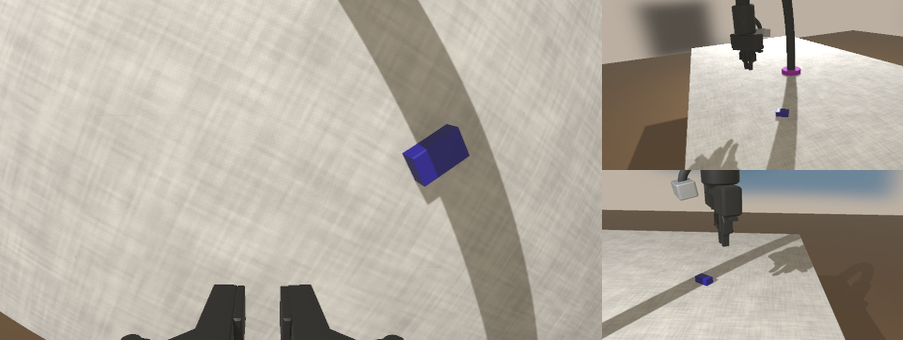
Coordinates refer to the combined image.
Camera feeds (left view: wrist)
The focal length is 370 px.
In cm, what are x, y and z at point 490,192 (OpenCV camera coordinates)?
(14.4, 1.8, 25.3)

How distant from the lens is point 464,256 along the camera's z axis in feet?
0.86

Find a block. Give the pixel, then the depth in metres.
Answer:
(436, 154), 0.220 metres

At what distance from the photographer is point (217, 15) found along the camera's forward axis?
0.20 meters

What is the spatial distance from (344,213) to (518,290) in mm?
196

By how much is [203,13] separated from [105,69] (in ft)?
0.23

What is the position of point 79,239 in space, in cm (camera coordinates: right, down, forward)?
(-15.2, 5.0, 21.9)

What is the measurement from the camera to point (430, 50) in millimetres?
221

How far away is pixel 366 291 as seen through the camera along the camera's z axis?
257 millimetres

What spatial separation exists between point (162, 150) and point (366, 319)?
19.3 cm

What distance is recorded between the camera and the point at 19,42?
7.10 inches

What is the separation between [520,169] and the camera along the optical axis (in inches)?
9.95

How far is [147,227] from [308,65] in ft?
0.48

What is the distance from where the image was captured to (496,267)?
27.2cm

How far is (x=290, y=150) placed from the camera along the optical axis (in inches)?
8.81
